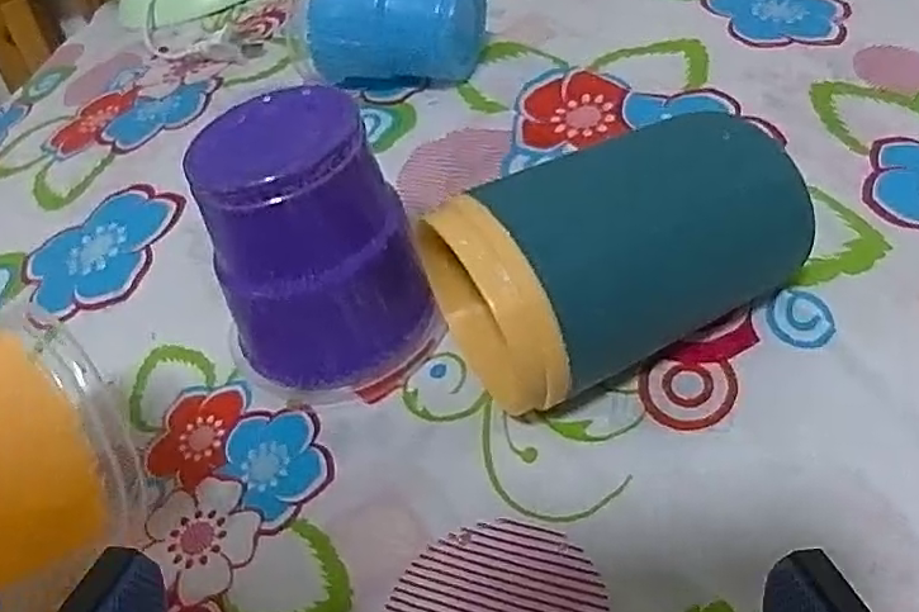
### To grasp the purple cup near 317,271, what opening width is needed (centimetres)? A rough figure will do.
6

